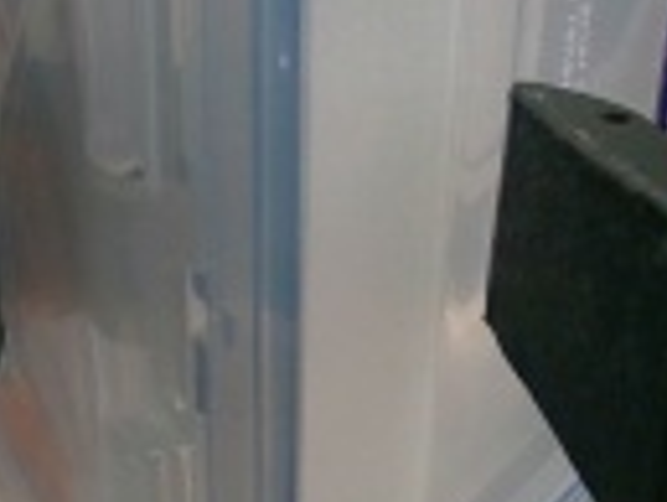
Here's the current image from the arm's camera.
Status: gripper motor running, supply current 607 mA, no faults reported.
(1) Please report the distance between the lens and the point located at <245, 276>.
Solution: roughly 4.0 in
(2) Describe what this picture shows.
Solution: It is a blurry close-up of pale, translucent-looking surfaces with a bluish vertical strip, and a dark block-like shape with a small hole in its top at the right.
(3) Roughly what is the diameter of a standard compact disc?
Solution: About 12 centimetres.
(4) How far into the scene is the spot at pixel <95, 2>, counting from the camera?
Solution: roughly 3.9 in
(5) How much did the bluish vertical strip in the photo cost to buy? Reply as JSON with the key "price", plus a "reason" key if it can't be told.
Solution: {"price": null, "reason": "The photo can't show what it cost."}
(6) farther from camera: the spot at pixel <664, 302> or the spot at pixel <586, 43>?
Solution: the spot at pixel <586, 43>
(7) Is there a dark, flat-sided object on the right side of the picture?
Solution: Yes, there is.
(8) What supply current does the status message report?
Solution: The reported supply current is 607 mA.
